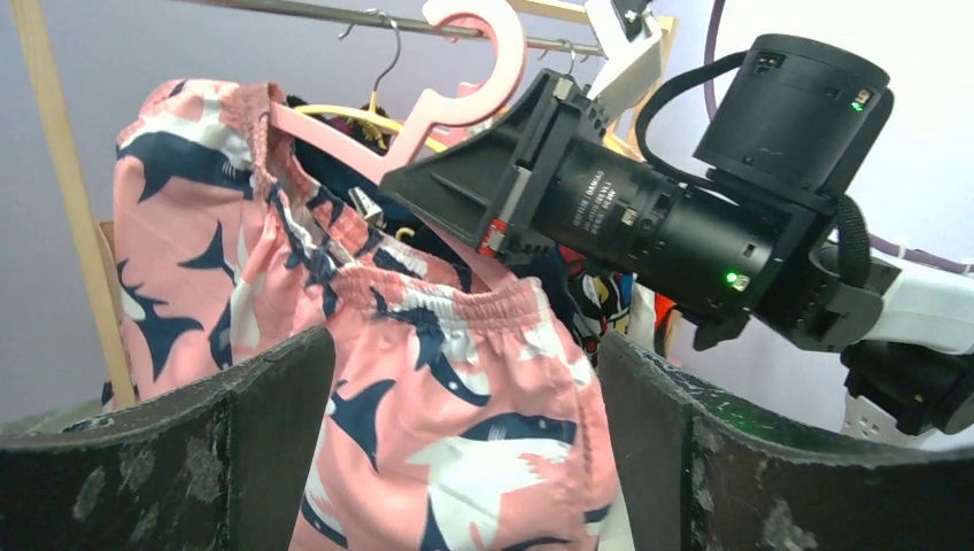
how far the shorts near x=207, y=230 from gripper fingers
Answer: 28 centimeters.
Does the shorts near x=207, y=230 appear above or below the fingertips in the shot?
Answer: Above.
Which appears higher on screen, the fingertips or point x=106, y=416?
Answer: The fingertips.
